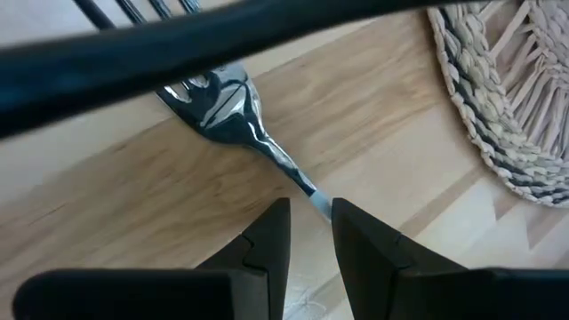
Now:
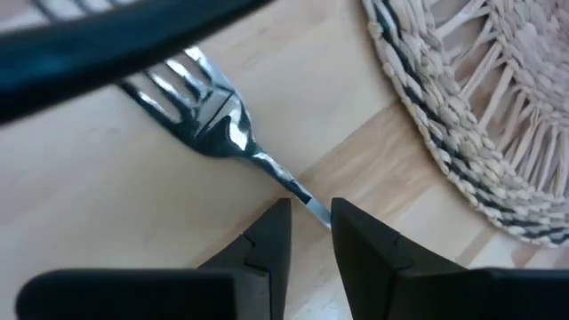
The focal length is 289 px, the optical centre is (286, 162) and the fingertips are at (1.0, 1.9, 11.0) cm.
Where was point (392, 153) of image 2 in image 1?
[403, 59]
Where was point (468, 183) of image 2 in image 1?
[471, 111]
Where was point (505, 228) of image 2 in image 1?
[495, 168]
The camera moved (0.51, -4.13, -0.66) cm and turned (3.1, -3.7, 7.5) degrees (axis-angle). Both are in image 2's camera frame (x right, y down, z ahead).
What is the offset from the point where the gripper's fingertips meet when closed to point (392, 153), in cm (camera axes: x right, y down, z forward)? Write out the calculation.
Same point in image 1: (403, 59)
Lens distortion: small
Corrected for the turn = (403, 59) rotated by (-3.1, 3.7, -7.5) degrees = (409, 58)
Parallax in y = 58 - 153 = -95 px
Pixels from centre = 58 - 162 = -104 px
Depth = (focal length · move down - pixels from centre · move ahead) / parallax = (289 · (-4.13) - (-104) · (-0.66)) / (-95) = (-1193.57 - 68.64) / (-95) = -1262.21 / (-95) = 13.3 cm
Right of the camera = (x - centre x) · depth / focal length = (392 - 286) · 13.3 / 289 = 4.9 cm
Down from the camera = (y - centre y) · depth / focal length = (153 - 162) · 13.3 / 289 = -0.4 cm
From the fingertips = (right, down, depth) - fingertips = (4.9, -0.4, 13.3) - (1.0, 1.9, 11.0) = (3.9, -2.3, 2.3) cm
Would closing now pinch that exact spot? no
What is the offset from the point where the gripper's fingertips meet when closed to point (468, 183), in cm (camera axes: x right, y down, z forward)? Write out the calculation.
Same point in image 1: (471, 111)
Lens distortion: small
Corrected for the turn = (471, 111) rotated by (-3.1, 3.7, -7.5) degrees = (489, 99)
Parallax in y = 99 - 183 = -84 px
Pixels from centre = 99 - 162 = -63 px
Depth = (focal length · move down - pixels from centre · move ahead) / parallax = (289 · (-4.13) - (-63) · (-0.66)) / (-84) = (-1193.57 - 41.58) / (-84) = -1235.15 / (-84) = 14.7 cm
Right of the camera = (x - centre x) · depth / focal length = (468 - 286) · 14.7 / 289 = 9.3 cm
Down from the camera = (y - centre y) · depth / focal length = (183 - 162) · 14.7 / 289 = 1.1 cm
From the fingertips = (right, down, depth) - fingertips = (9.3, 1.1, 14.7) - (1.0, 1.9, 11.0) = (8.3, -0.8, 3.7) cm
Would closing now pinch that exact spot? no
